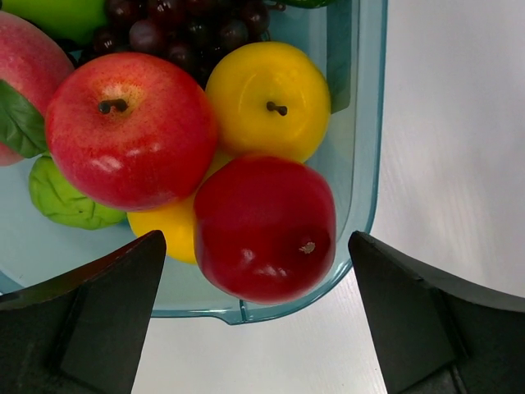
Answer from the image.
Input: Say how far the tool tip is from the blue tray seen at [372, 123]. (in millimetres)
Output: 85
